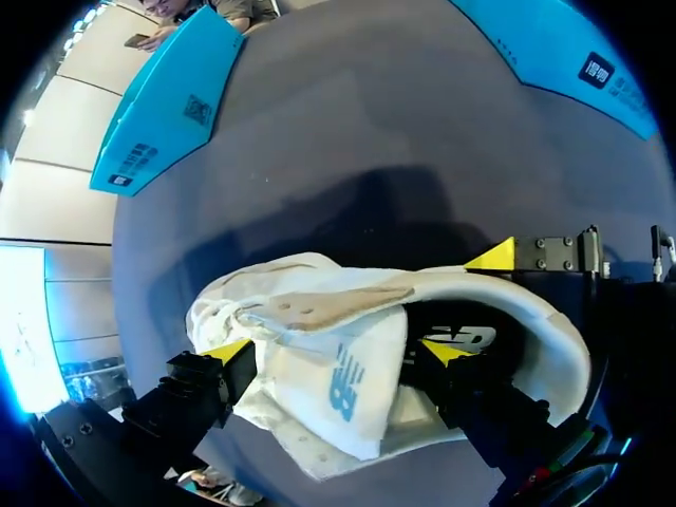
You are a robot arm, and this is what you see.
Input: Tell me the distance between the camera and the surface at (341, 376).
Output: around 2.9 in
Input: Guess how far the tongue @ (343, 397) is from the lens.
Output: around 2.7 in
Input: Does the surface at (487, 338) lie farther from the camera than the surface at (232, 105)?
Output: no
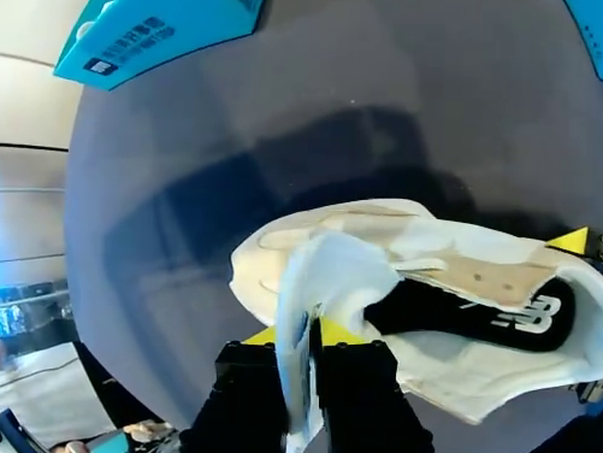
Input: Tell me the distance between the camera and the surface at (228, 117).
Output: around 9.3 in
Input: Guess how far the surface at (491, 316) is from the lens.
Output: around 5.0 in
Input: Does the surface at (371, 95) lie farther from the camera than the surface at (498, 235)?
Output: yes
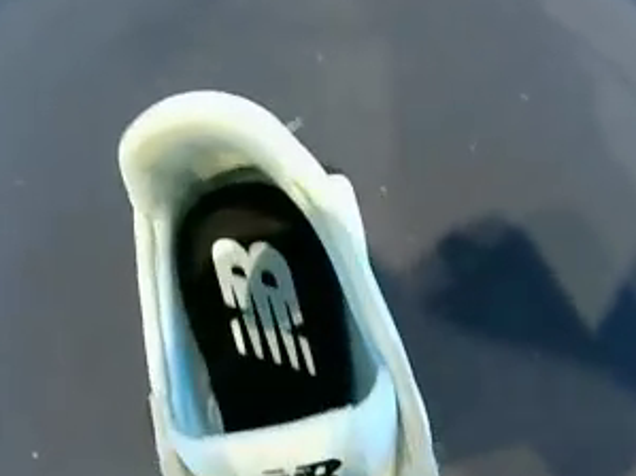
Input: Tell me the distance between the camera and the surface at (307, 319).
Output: around 6.9 in
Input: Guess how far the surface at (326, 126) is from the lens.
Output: around 9.2 in
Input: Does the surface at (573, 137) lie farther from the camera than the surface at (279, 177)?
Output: yes
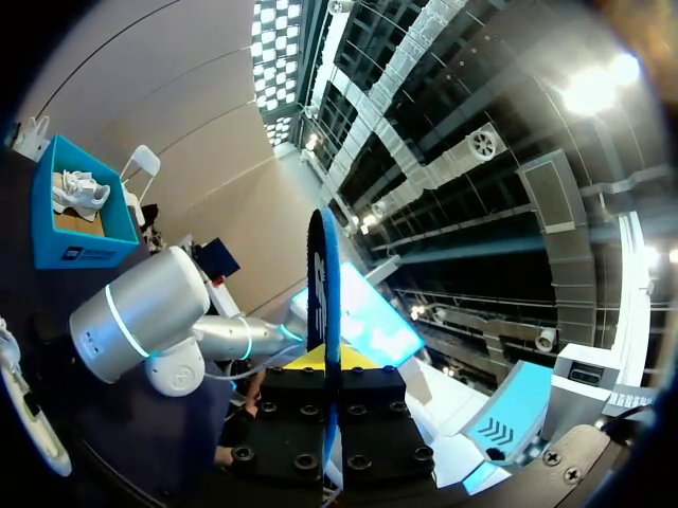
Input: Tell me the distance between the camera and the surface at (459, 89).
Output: around 108.7 in
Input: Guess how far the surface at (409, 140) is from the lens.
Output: around 169.4 in
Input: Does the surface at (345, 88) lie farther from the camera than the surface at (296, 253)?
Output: yes
